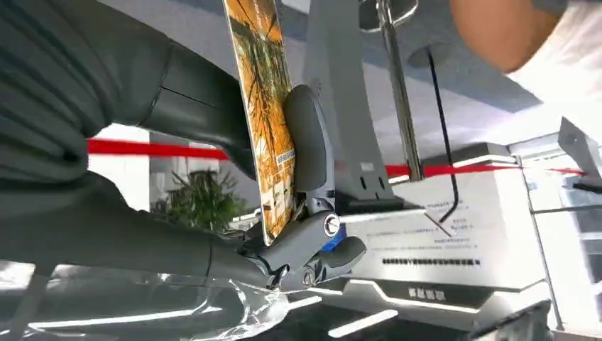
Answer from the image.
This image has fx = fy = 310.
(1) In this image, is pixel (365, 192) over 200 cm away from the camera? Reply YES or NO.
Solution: NO
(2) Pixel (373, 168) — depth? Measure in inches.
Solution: Depth: 44.0 in.
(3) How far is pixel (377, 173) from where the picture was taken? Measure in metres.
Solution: 1.114 m.
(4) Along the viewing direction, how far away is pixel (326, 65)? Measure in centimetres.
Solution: The depth is 119.4 cm.
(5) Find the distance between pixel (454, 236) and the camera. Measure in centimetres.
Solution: Roughly 473.3 cm.
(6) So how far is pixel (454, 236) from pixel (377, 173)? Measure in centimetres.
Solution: 429.6 cm or so.
